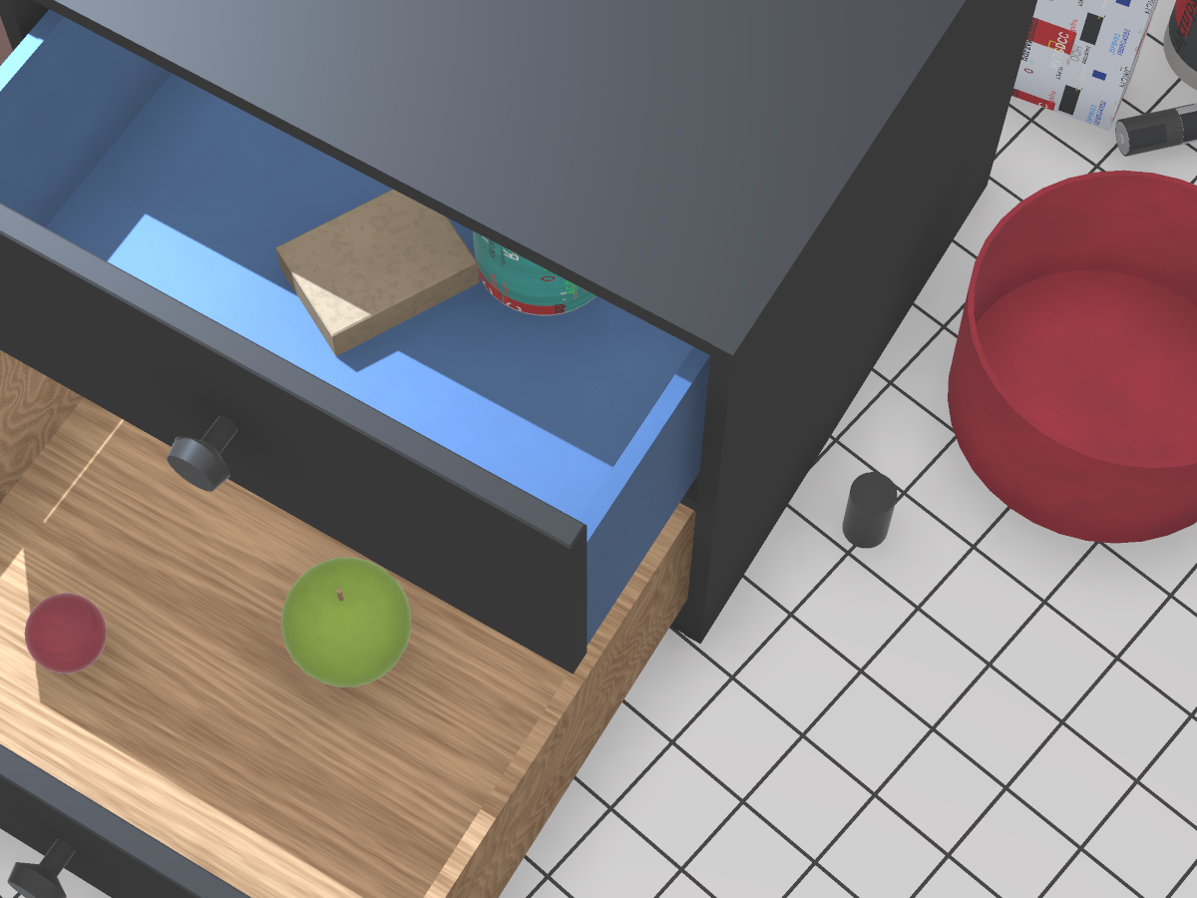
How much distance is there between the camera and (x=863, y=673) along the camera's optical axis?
4.024 ft

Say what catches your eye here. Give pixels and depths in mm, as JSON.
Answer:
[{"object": "battery", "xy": [1157, 130], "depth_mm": 1348}, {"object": "cylinder", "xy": [869, 510], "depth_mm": 1221}]

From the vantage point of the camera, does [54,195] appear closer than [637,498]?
No

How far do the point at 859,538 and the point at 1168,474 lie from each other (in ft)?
0.530

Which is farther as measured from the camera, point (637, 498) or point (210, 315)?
point (210, 315)

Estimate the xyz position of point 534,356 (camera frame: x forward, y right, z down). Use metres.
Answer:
(1.123, -0.030, -0.043)

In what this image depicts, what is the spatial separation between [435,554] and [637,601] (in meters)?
0.130

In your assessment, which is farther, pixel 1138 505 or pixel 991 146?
pixel 991 146

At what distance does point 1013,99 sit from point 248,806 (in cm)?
58.7

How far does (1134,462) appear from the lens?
1.174m

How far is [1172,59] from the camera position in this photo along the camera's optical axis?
4.544 ft

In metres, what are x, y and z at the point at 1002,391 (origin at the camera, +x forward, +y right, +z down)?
(1.191, 0.198, -0.028)

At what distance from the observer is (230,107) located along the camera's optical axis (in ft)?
3.883

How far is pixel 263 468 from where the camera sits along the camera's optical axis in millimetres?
1056

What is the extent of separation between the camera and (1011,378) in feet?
4.254

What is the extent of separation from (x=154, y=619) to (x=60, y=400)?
0.128 m

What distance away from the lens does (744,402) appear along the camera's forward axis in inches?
40.40

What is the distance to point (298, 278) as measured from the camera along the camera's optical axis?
1117 millimetres
